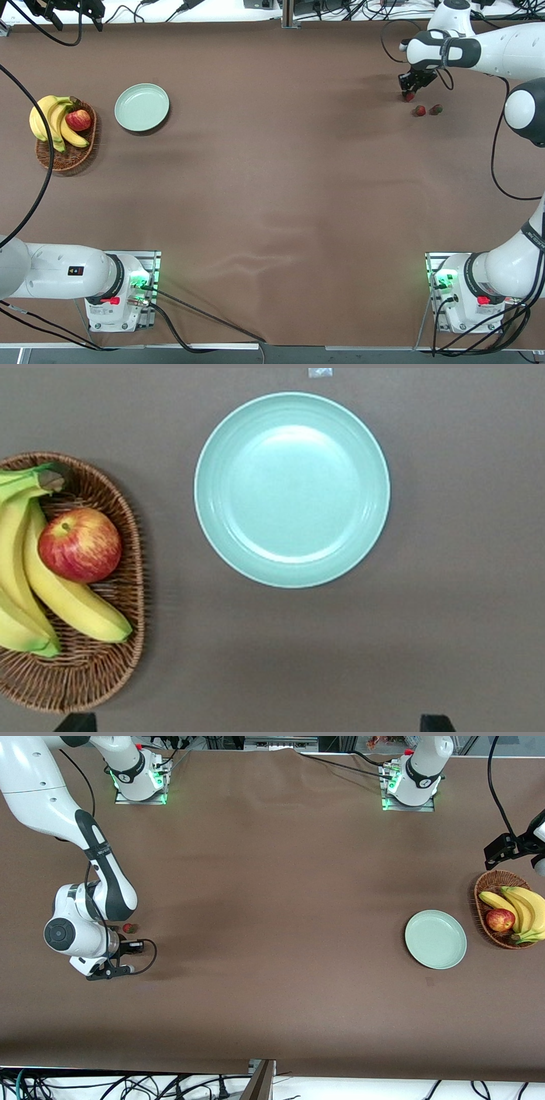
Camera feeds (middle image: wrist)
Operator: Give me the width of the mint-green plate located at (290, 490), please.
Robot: Approximately 19.8 centimetres.
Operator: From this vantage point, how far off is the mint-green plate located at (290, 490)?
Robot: Approximately 56.8 centimetres.
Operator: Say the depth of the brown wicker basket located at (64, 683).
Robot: Approximately 59.8 centimetres.
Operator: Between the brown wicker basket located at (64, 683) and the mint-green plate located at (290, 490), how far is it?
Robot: Approximately 32.7 centimetres.
